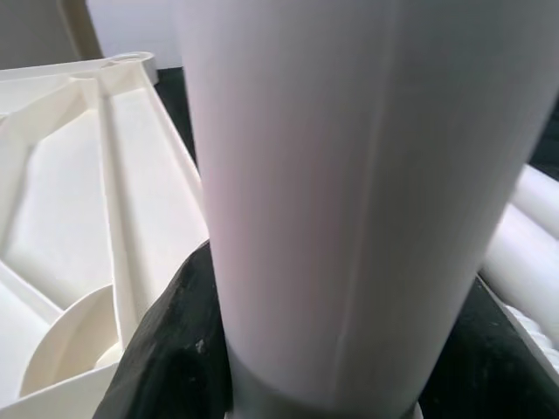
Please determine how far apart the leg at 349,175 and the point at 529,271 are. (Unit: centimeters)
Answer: 13.2
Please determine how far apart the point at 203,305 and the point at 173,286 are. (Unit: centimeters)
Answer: 0.7
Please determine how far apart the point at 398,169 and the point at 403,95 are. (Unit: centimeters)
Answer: 1.0
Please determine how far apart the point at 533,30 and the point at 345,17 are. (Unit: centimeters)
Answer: 2.1
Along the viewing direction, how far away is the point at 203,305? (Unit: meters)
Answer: 0.060
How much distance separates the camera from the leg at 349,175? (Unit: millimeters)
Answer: 48
